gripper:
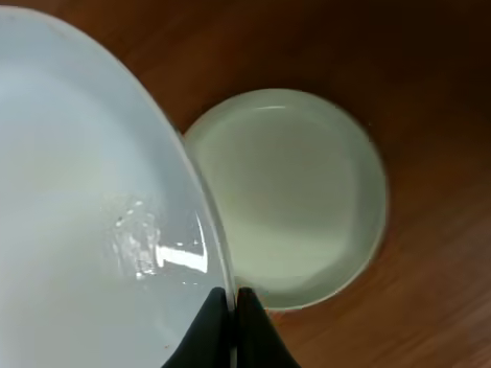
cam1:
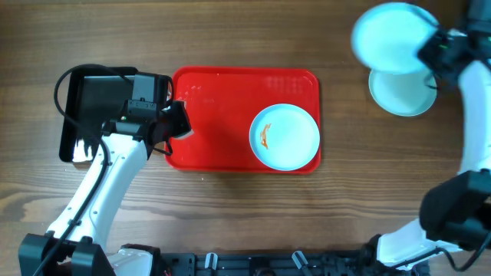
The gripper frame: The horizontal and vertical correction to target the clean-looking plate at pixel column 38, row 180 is 0.08 metres left and 0.01 metres up.
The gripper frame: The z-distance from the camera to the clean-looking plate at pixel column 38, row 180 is 0.14 metres.
